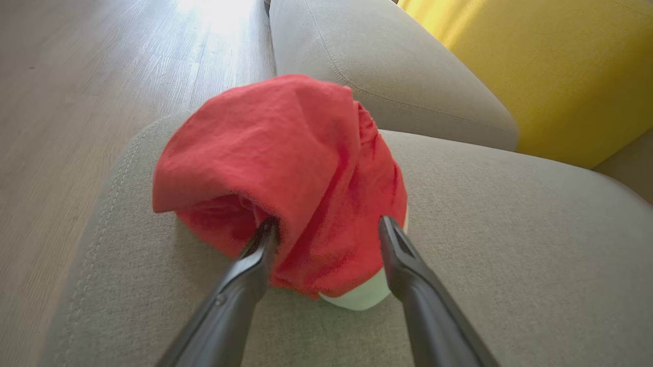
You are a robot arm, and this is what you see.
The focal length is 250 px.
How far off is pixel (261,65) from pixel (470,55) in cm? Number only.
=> 79.8
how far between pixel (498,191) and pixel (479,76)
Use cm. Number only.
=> 63.1
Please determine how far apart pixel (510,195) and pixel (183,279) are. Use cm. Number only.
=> 35.7
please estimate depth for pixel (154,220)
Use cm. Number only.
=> 17.1
